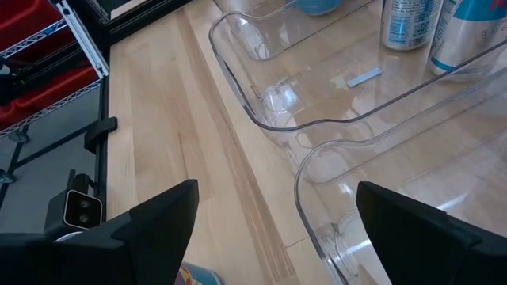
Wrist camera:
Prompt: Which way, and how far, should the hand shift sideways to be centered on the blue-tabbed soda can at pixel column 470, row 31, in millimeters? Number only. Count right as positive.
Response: +162

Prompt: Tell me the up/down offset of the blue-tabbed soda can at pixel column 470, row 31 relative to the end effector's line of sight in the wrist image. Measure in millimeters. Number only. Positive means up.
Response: +68

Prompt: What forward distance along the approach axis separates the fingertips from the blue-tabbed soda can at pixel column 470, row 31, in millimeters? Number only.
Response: 127

